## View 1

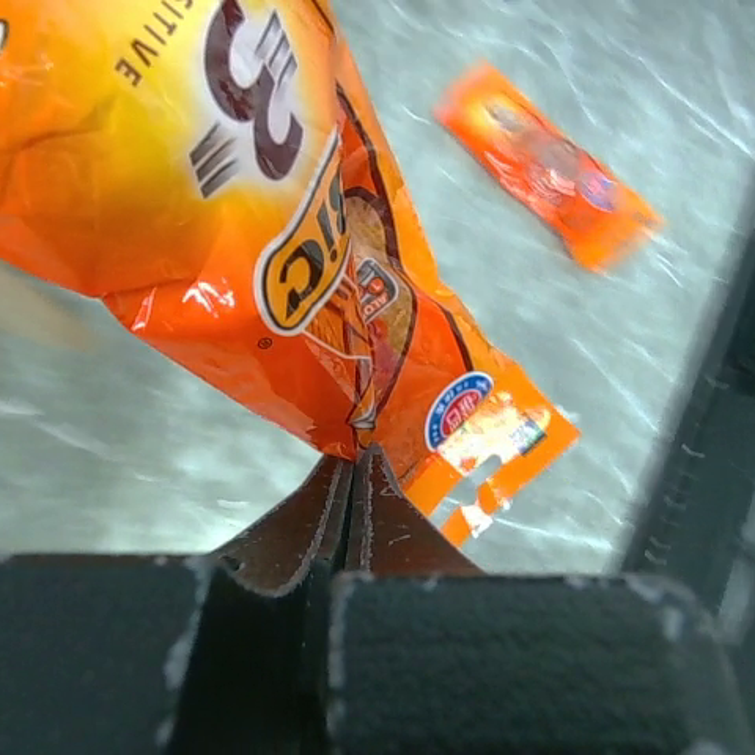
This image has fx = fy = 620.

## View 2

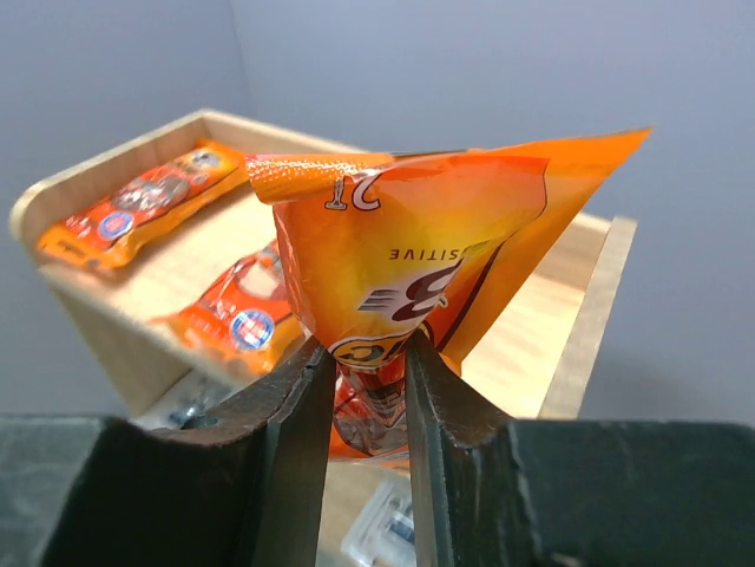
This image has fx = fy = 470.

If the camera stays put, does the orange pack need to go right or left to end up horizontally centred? right
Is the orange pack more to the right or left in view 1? right
